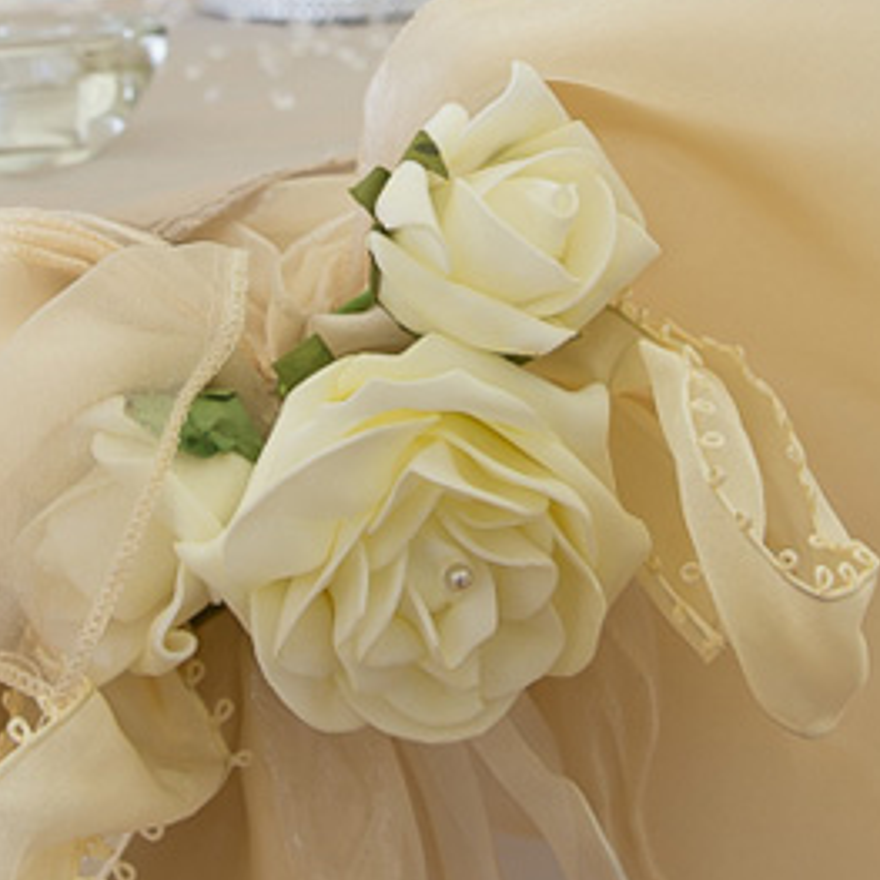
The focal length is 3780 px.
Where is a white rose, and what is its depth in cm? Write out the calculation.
Location: (426, 540)
Edge pixels: (252, 640), (603, 436)
Size in the image = sqrt((603 - 252)**2 + (640 - 436)**2) = 406 px
True size ~ 7.6 cm
Depth = focal length * true size / size in the image = 3780 * 7.6 / 406 = 70.8 cm
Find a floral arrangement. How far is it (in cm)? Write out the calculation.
Location: (413, 446)
Edge pixels: (286, 700), (580, 125)
Size in the image = sqrt((580 - 286)**2 + (700 - 125)**2) = 646 px
True size ~ 12.2 cm
Depth = focal length * true size / size in the image = 3780 * 12.2 / 646 = 71.4 cm
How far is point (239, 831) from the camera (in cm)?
79.5
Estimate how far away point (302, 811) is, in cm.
76.5
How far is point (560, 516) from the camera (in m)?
0.719
